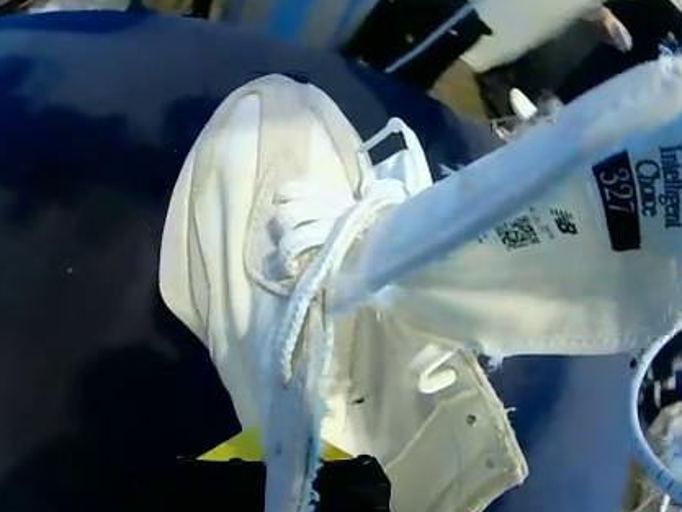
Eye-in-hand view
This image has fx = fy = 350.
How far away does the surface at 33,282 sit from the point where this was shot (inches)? 7in
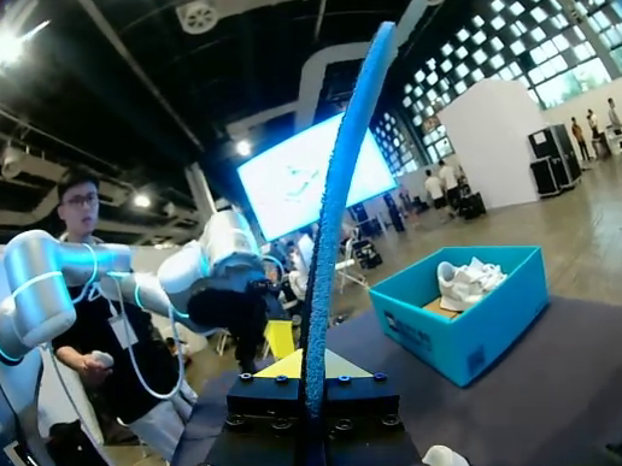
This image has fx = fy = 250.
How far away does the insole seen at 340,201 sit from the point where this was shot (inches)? 3in
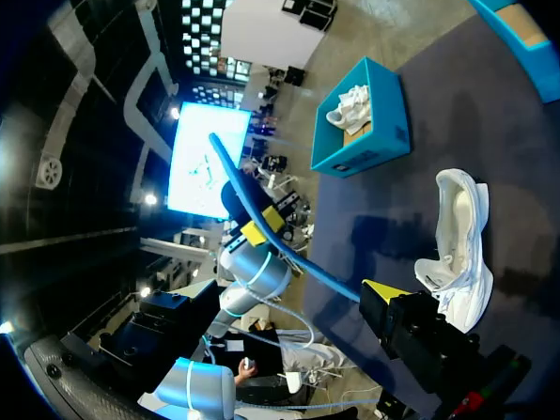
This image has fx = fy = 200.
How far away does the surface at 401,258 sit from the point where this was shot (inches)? 16in
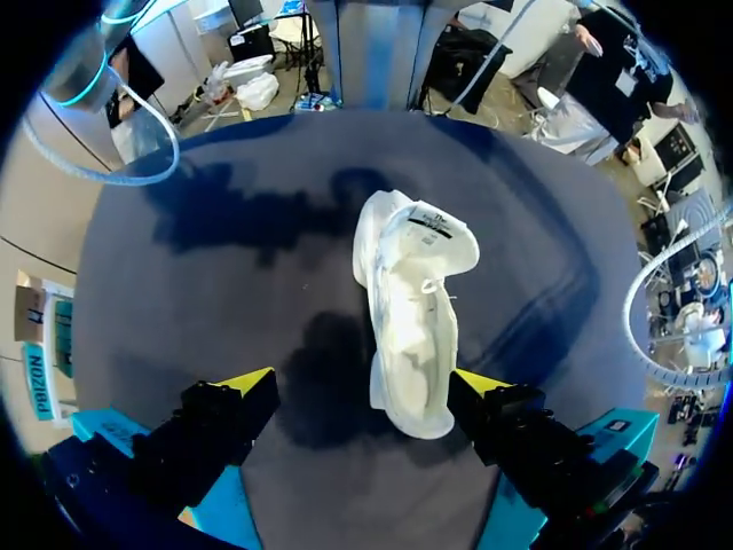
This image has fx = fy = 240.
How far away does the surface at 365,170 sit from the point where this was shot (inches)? 14in
